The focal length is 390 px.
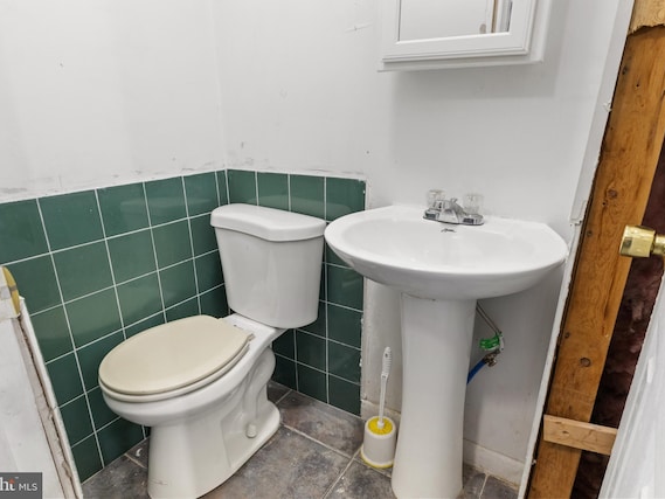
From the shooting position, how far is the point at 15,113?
96cm

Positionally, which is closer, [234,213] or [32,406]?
[32,406]

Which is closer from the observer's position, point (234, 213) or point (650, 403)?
point (650, 403)

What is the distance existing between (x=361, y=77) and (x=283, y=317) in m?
0.81

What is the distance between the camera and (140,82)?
119 centimetres

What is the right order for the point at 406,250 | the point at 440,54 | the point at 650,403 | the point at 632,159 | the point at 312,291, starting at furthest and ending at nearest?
the point at 312,291, the point at 406,250, the point at 440,54, the point at 632,159, the point at 650,403

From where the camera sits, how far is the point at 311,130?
1.28m

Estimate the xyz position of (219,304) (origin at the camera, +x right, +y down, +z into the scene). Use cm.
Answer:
(-46, 22, 160)

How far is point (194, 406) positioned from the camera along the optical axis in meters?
1.04

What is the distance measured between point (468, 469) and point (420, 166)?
100 centimetres

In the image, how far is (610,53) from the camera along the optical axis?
68 centimetres

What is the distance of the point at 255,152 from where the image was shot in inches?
56.0

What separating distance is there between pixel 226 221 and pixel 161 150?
31cm

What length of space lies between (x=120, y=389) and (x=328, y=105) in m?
0.99

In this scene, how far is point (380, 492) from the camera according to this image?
3.96ft

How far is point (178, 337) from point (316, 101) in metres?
0.86

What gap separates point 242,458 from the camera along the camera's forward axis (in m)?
1.31

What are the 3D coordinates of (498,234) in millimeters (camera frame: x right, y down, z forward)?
(413, -38, 970)

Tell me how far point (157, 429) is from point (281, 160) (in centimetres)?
92

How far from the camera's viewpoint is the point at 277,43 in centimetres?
126

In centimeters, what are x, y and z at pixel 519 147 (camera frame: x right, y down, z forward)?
(47, -26, 98)

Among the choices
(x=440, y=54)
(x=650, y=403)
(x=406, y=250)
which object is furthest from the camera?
(x=406, y=250)
